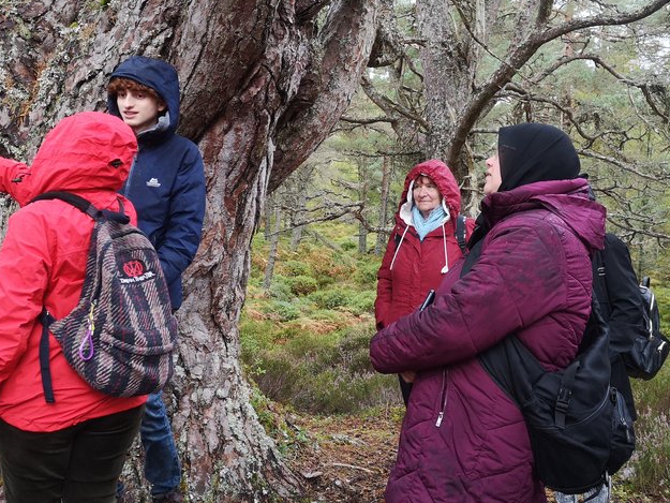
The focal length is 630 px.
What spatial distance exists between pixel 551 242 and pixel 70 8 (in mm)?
3076

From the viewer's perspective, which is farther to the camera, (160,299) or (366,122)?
(366,122)

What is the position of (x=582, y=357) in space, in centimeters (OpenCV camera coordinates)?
(82, 35, 208)

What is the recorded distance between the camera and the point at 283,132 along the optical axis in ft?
13.8

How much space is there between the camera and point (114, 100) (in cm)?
294

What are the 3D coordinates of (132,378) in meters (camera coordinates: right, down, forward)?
(-0.67, 0.41, 2.19)

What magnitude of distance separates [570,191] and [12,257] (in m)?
1.88

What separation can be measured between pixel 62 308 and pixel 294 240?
69.9 feet

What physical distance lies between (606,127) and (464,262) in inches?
280

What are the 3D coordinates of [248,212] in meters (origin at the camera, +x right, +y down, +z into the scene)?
(-0.52, -0.24, 3.86)

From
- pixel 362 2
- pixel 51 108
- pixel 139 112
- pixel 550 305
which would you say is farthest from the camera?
pixel 362 2

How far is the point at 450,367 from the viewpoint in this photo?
216 centimetres

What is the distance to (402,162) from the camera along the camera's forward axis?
11.2 metres

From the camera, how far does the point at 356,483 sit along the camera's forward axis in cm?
438

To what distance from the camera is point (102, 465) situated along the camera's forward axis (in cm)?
237

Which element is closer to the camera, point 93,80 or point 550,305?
point 550,305

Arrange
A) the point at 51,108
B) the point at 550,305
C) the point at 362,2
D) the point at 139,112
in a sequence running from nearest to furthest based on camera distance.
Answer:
the point at 550,305
the point at 139,112
the point at 51,108
the point at 362,2

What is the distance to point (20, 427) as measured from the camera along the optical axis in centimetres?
216

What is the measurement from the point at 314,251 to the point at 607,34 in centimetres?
1592

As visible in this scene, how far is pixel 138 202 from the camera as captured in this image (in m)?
2.91

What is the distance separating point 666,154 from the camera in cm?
1895

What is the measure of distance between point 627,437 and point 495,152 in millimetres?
1132

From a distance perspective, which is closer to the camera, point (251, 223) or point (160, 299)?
point (160, 299)
